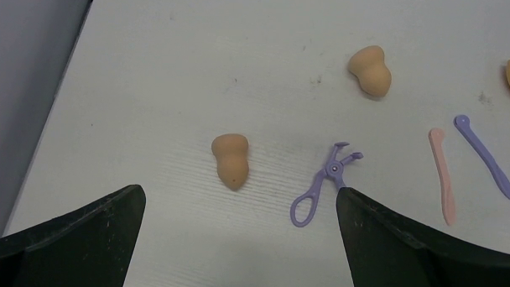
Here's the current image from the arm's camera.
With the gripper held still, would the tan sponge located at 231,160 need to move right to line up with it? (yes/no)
yes
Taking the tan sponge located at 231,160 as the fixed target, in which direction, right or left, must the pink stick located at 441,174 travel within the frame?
left
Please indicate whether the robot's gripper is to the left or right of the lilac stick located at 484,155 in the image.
left
